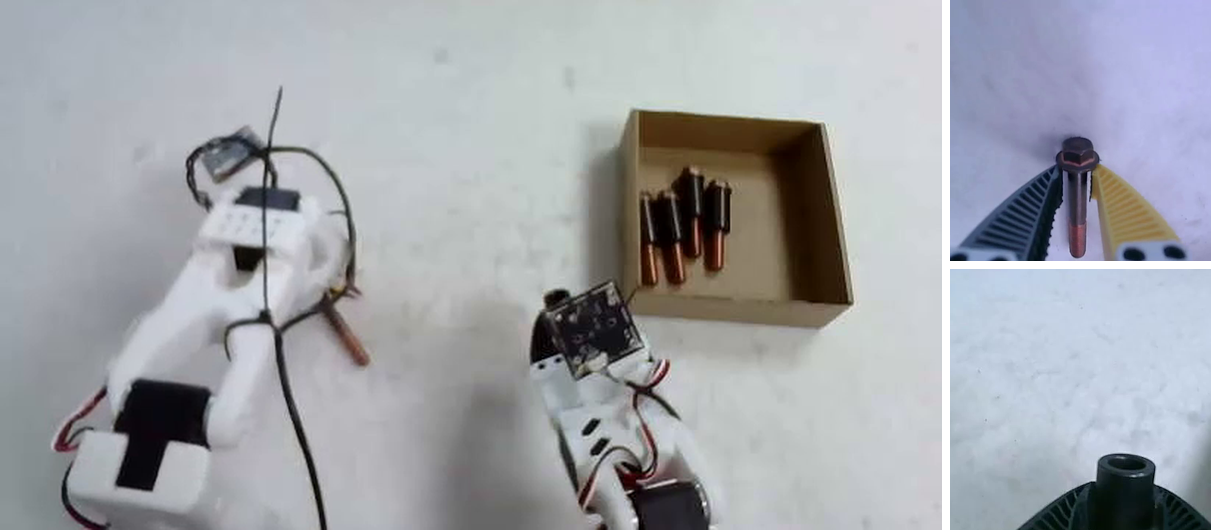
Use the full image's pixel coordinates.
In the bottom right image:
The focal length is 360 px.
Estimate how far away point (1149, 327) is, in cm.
26.9
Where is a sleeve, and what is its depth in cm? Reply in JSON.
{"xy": [1123, 526], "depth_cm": 12.1}
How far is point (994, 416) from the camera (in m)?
0.204
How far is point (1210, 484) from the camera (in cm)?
21.0
